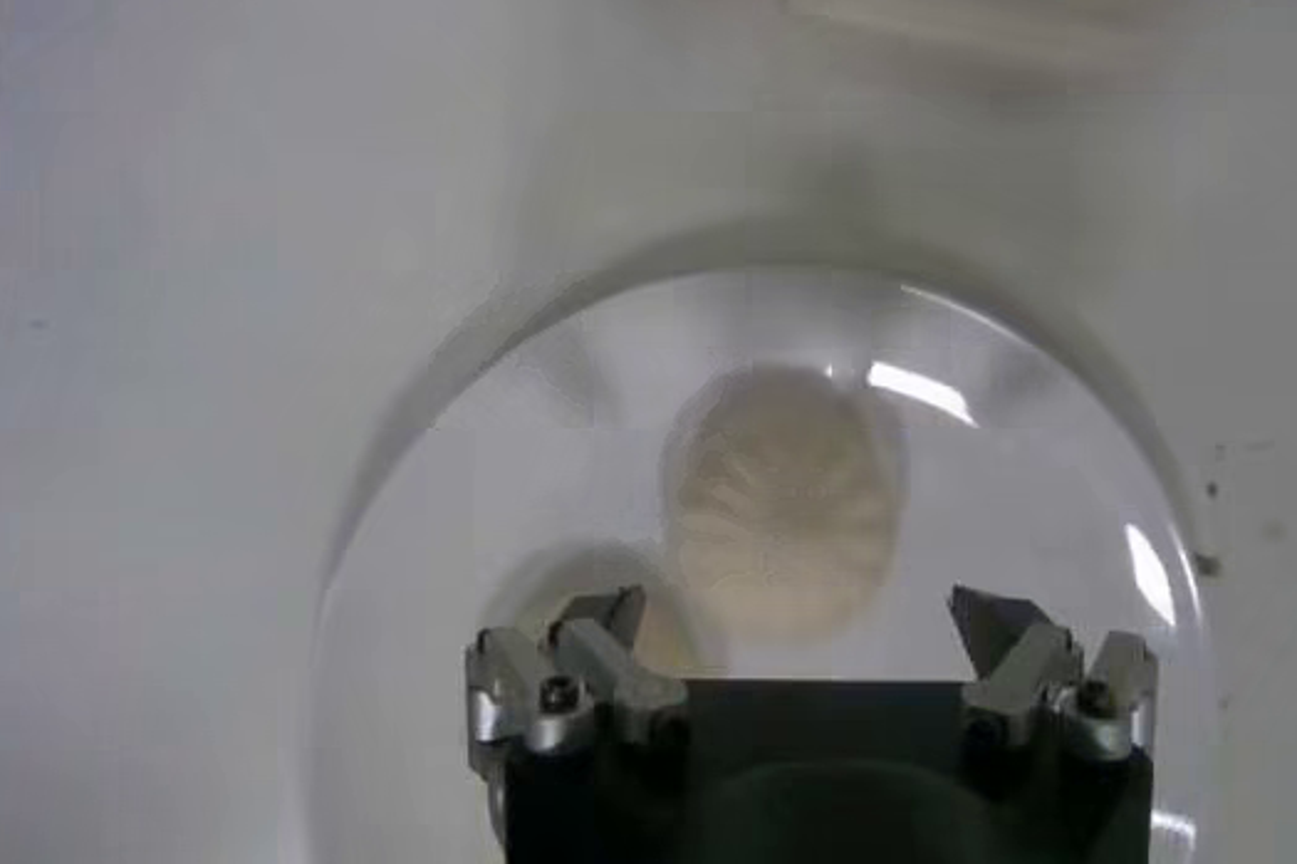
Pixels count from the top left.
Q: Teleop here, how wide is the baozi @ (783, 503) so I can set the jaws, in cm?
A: Roughly 8.6 cm.
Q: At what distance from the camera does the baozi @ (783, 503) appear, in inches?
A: 11.3 in or so.
